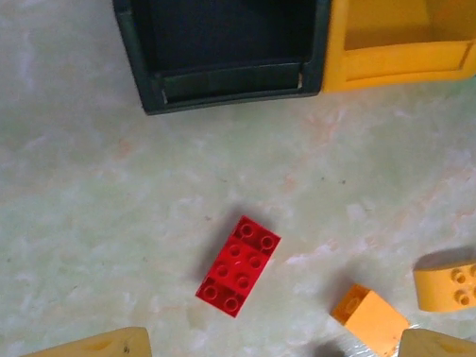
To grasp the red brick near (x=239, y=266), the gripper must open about 1.2 in.
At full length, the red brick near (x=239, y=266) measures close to 2.5 in.
